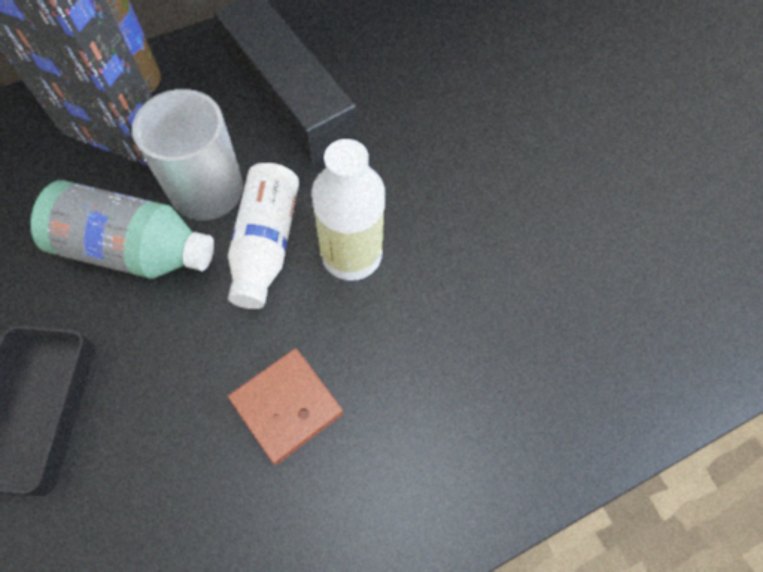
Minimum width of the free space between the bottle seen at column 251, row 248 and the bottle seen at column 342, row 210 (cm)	2.9 centimeters
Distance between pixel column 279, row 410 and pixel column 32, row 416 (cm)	20.3 centimeters
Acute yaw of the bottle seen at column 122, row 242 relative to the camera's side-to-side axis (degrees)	14 deg
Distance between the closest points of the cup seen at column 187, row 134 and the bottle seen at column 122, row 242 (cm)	1.2 centimeters
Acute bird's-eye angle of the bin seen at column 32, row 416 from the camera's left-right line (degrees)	85 deg
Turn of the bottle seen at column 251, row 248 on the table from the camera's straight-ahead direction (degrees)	4 deg
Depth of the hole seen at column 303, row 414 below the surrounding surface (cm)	0.7 centimeters
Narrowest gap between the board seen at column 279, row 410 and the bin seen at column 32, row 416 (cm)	12.3 centimeters
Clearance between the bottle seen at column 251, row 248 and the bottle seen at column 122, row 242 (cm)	1.6 centimeters
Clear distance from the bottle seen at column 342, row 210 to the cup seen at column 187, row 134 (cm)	9.4 centimeters
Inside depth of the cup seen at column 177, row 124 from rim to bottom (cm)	9.0 centimeters
